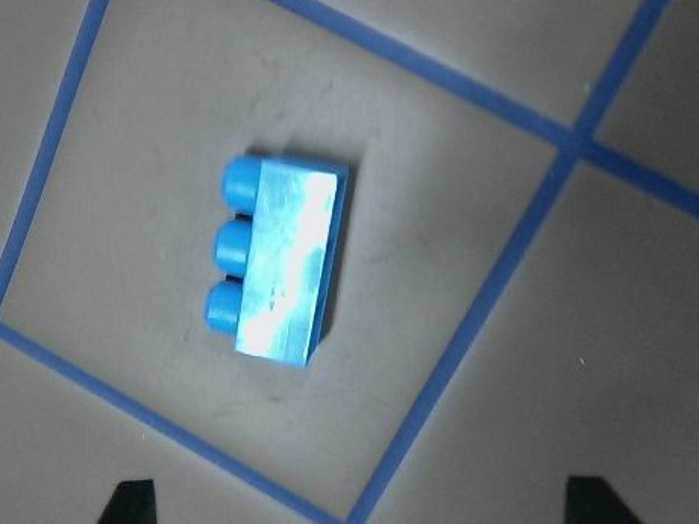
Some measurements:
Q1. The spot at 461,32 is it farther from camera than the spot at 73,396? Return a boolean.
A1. False

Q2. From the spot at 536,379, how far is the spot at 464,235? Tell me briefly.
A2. Approximately 0.080 m.

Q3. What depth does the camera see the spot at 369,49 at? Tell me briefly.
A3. Roughly 0.324 m.

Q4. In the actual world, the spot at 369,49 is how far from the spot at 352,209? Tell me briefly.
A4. roughly 0.077 m

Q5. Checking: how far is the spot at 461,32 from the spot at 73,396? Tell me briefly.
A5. 0.287 m or so.

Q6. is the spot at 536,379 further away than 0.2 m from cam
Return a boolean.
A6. True

